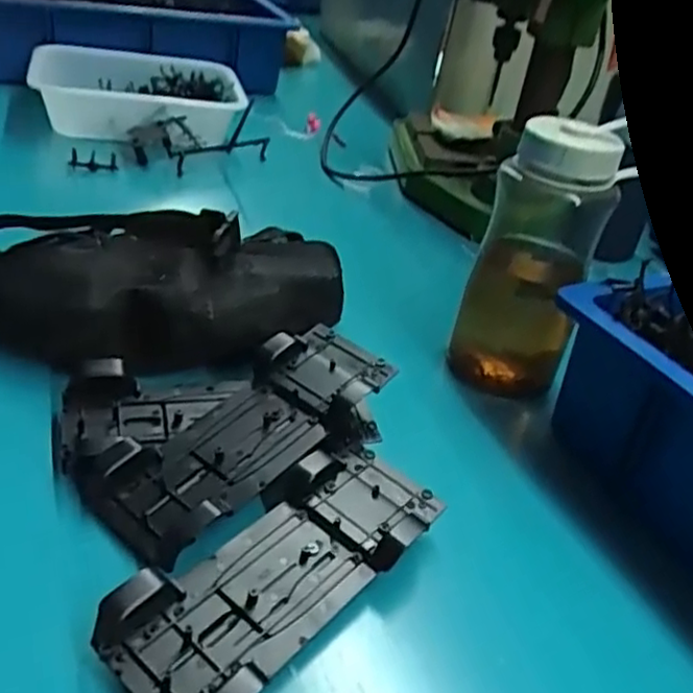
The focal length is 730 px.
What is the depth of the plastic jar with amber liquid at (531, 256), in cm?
55.5
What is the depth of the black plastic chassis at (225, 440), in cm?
44.5
